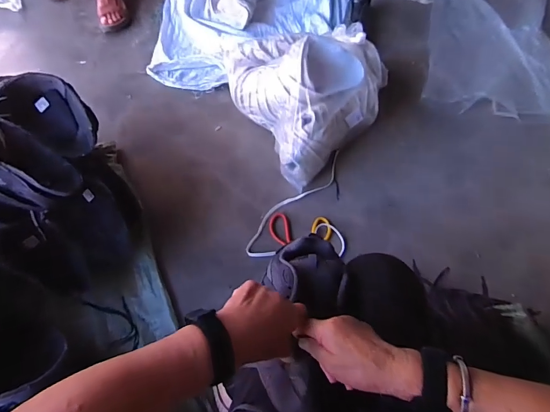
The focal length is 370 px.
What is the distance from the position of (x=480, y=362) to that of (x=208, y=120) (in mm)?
995

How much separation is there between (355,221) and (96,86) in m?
0.976

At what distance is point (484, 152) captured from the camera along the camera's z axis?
3.852 feet

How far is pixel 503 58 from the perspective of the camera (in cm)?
141.6

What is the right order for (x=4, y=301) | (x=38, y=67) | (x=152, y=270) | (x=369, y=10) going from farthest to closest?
(x=369, y=10), (x=38, y=67), (x=152, y=270), (x=4, y=301)

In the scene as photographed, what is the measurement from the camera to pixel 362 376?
1.229 feet

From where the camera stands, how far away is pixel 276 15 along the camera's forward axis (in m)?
1.521

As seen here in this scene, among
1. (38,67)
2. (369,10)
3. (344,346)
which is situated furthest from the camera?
(369,10)

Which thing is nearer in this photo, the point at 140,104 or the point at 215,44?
the point at 140,104

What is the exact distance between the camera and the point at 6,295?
0.779m

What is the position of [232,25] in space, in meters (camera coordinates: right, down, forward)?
(-0.170, -0.714, 1.452)

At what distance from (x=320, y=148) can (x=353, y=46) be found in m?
0.335

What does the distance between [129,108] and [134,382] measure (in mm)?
1105

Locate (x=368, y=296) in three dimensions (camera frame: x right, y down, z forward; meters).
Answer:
(0.123, 0.120, 0.493)

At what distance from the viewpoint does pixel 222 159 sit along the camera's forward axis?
1146 mm

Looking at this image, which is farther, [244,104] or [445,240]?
[244,104]

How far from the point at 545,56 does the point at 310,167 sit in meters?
1.208

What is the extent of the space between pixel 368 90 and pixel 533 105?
2.376 ft

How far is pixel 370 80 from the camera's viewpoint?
1.108 m

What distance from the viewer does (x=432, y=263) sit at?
3.269ft

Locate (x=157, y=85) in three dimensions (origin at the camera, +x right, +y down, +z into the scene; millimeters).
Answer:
(-413, -426, 1284)

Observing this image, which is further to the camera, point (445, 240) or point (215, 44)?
point (215, 44)

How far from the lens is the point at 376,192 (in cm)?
109.6
